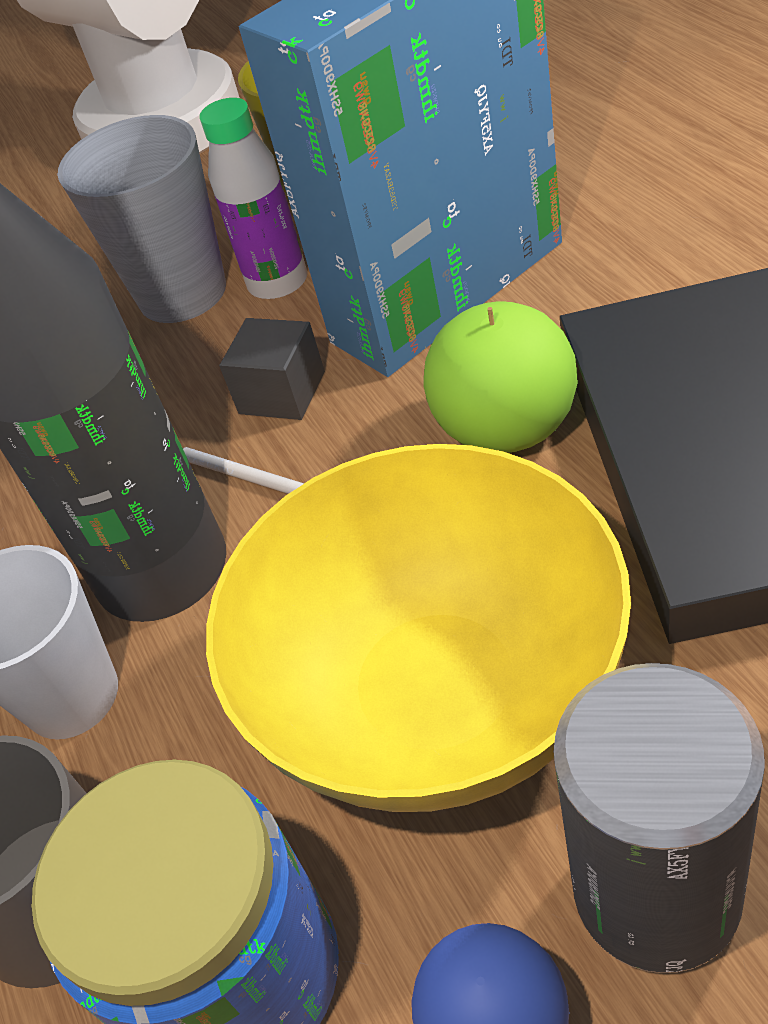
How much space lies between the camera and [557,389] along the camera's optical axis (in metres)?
0.57

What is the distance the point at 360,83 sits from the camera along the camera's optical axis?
550 mm

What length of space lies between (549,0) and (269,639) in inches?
26.82

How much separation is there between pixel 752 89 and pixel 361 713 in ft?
1.85

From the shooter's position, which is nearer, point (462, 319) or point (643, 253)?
point (462, 319)

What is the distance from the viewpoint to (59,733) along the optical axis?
0.54m

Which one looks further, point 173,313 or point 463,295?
point 173,313

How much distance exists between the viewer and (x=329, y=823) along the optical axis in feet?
1.61

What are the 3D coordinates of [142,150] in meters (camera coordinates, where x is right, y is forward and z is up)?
(-0.159, 0.730, 0.238)

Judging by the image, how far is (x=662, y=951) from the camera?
40.4cm

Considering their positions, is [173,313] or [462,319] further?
[173,313]

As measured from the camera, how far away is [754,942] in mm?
427

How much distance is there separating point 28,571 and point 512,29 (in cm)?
38.4

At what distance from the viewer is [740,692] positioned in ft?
1.63

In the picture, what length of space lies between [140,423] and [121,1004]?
0.25m

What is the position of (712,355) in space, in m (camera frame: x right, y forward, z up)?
(0.176, 0.594, 0.084)

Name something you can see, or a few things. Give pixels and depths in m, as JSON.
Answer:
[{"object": "cube", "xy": [273, 368], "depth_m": 0.635}, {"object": "jar", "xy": [182, 905], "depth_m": 0.365}]

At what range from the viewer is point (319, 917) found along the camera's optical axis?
42.4 centimetres
